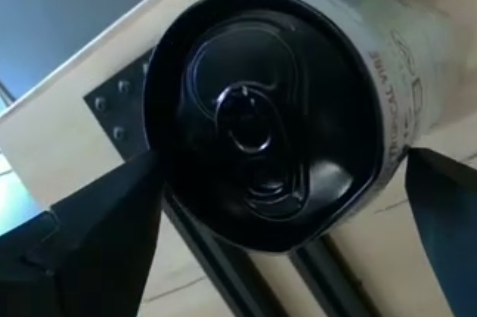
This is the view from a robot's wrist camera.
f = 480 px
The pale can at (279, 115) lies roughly 0.019 metres from the fingertips.
